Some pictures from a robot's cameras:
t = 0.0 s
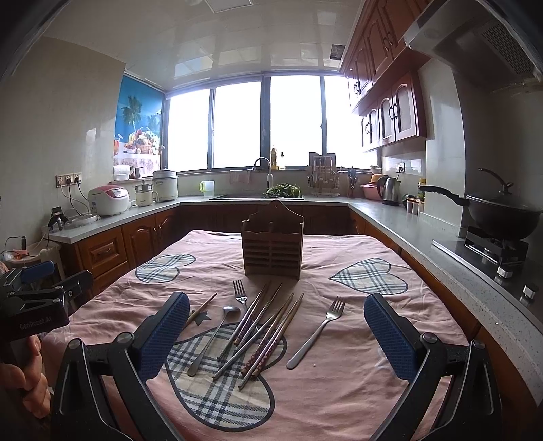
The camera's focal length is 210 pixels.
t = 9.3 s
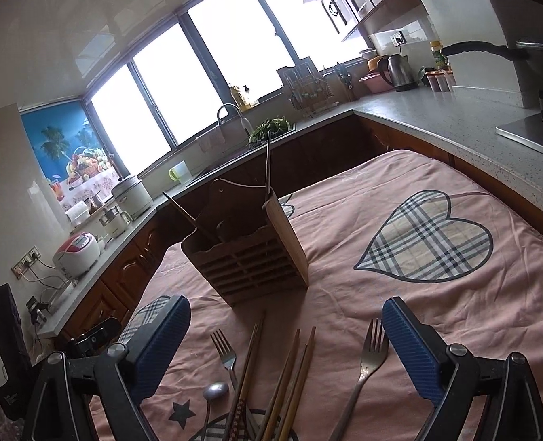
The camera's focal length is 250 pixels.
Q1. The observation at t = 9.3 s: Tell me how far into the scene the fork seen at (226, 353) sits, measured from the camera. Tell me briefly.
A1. About 31.0 cm.

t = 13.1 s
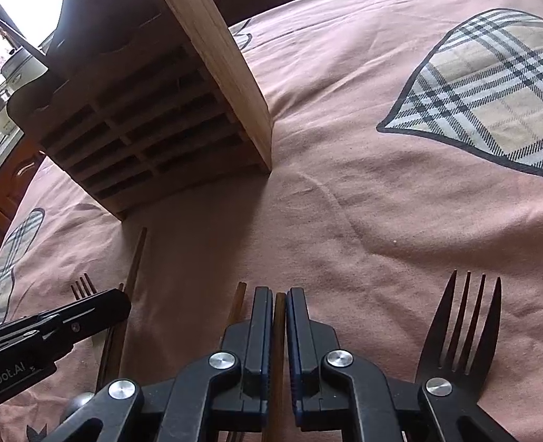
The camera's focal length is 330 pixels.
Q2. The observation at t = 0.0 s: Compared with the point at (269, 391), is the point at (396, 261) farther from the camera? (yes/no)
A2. yes

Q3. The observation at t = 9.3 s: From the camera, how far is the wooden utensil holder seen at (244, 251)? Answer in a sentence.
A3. It's 33.8 cm away.

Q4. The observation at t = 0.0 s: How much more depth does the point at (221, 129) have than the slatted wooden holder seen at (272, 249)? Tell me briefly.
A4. By about 174.6 cm.

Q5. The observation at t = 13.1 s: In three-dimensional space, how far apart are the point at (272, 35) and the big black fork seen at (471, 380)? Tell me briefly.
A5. Straight line: 39.1 cm.

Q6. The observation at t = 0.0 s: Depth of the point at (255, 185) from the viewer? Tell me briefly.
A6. About 212.8 cm from the camera.

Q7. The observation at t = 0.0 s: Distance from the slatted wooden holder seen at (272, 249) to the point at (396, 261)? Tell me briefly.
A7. Estimated: 37.9 cm.

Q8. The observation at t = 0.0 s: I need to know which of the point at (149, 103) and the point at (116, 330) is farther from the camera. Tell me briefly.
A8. The point at (149, 103).

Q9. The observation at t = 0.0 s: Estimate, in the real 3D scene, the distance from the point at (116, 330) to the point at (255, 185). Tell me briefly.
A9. About 197.8 cm apart.

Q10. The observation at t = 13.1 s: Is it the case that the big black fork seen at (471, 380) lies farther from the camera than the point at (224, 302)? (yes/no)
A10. no

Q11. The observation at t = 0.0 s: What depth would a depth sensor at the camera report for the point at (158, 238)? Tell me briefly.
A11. 144.2 cm or so.

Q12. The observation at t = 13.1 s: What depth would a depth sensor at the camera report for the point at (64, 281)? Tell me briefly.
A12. Roughly 23.3 cm.

